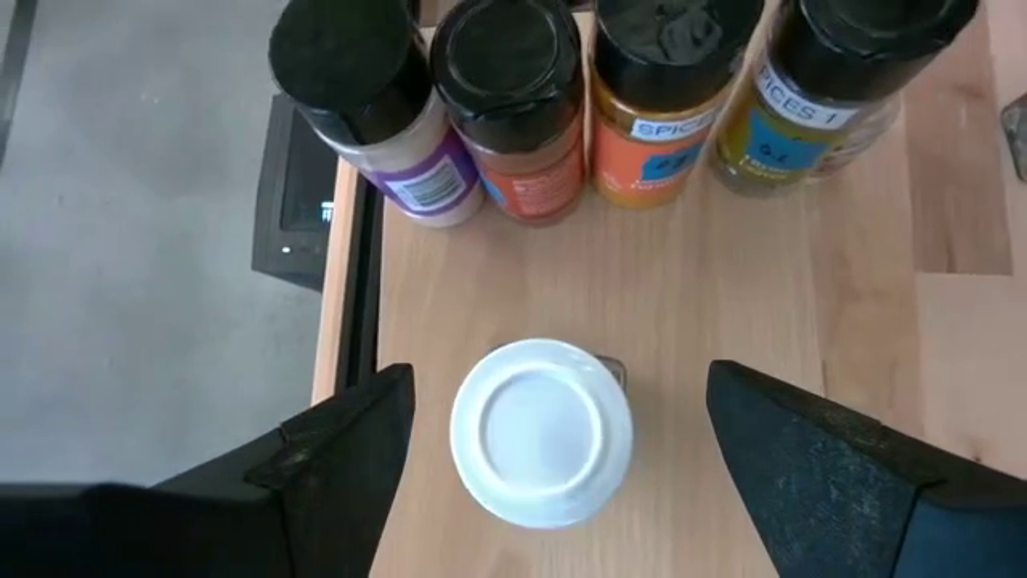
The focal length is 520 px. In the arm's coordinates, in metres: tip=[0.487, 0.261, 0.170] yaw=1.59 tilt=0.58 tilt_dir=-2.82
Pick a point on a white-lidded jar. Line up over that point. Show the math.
White-lidded jar: pixel (539, 419)
Where the gripper would land: (573, 386)
Offset right in the image ~ -0.008 m
Offset up in the image ~ -0.008 m
Image right, in the arm's axes = (cos(yaw), sin(yaw)) = (cos(1.59), sin(1.59)) = (-0.019, 1.000)
Image up, in the arm's axes = (-sin(yaw), cos(yaw)) = (-1.000, -0.019)
Move = offset right * image right + offset up * image up = -0.008 * (-0.019, 1.000) + (-0.008) * (-1.000, -0.019) = (0.008, -0.008) m
Goal = tip + move = (0.487, 0.261) + (0.008, -0.008) = (0.495, 0.253) m
Distance to move = sqrt(0.008**2 + (-0.008)**2) = 0.011 m
Lined up already (within 0.02 m)? 0.011 < 0.02, so yes
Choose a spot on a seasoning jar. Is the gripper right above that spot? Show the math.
Seasoning jar: pixel (347, 56)
Where the gripper would land: (573, 386)
Offset right in the image ~ -0.059 m
Offset up in the image ~ 0.092 m
Image right, in the arm's axes = (cos(yaw), sin(yaw)) = (cos(1.59), sin(1.59)) = (-0.019, 1.000)
Image up, in the arm's axes = (-sin(yaw), cos(yaw)) = (-1.000, -0.019)
Move = offset right * image right + offset up * image up = -0.059 * (-0.019, 1.000) + 0.092 * (-1.000, -0.019) = (-0.091, -0.061) m
Goal = tip + move = (0.487, 0.261) + (-0.091, -0.061) = (0.396, 0.200) m
Distance to move = sqrt((-0.091)**2 + (-0.061)**2) = 0.110 m
Lined up (within 0.02 m)? 0.110 >= 0.02, so no
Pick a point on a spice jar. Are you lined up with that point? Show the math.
Spice jar: pixel (668, 48)
Where the gripper would land: (573, 386)
Offset right in the image ~ 0.028 m
Offset up in the image ~ 0.084 m
Image right, in the arm's axes = (cos(yaw), sin(yaw)) = (cos(1.59), sin(1.59)) = (-0.019, 1.000)
Image up, in the arm's axes = (-sin(yaw), cos(yaw)) = (-1.000, -0.019)
Move = offset right * image right + offset up * image up = 0.028 * (-0.019, 1.000) + 0.084 * (-1.000, -0.019) = (-0.085, 0.026) m
Goal = tip + move = (0.487, 0.261) + (-0.085, 0.026) = (0.402, 0.287) m
Distance to move = sqrt((-0.085)**2 + 0.026**2) = 0.089 m
Lined up (within 0.02 m)? 0.089 >= 0.02, so no
